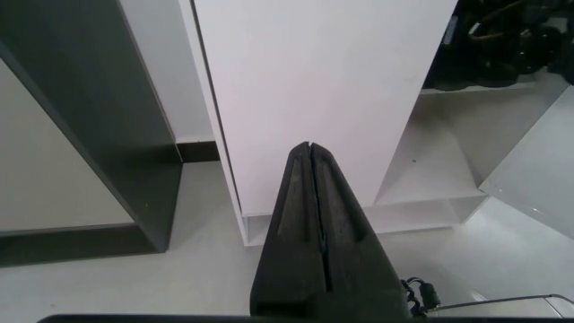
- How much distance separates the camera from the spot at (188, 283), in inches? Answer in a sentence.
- The camera is separated from the spot at (188, 283) by 22.6 in.
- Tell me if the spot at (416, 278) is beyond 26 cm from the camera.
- yes
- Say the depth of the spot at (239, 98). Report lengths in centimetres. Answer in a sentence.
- Looking through the camera, the spot at (239, 98) is about 32.8 cm away.
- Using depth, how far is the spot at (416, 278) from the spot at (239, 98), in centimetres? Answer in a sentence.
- distance from the spot at (416, 278) to the spot at (239, 98) is roughly 49.6 cm
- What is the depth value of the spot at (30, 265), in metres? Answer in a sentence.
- In this image, the depth of the spot at (30, 265) is roughly 0.585 m.
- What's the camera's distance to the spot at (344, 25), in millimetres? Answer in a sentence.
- The estimated depth of the spot at (344, 25) from the camera is 275 mm.
